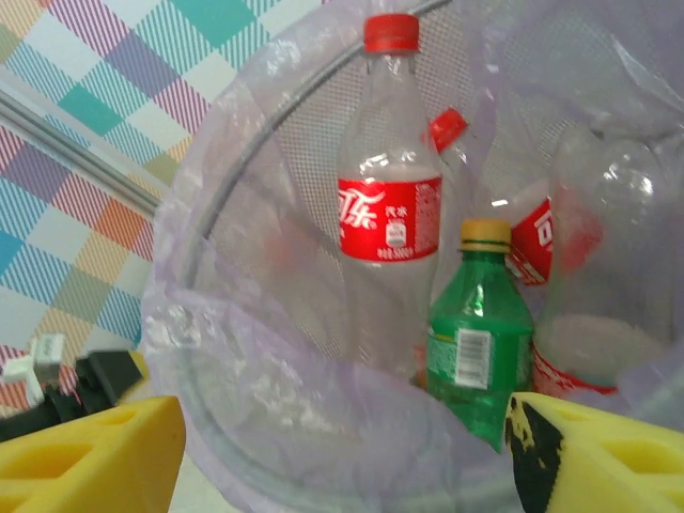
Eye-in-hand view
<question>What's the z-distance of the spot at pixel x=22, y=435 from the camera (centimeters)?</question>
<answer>37.3 cm</answer>
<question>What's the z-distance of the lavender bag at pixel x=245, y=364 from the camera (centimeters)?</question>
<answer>17.1 cm</answer>
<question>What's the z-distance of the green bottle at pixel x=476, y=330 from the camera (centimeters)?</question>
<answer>23.7 cm</answer>
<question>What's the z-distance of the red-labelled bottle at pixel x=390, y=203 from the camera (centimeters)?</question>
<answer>22.6 cm</answer>
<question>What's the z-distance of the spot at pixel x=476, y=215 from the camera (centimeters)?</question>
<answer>34.0 cm</answer>
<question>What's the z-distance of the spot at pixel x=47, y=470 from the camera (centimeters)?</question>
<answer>7.2 cm</answer>
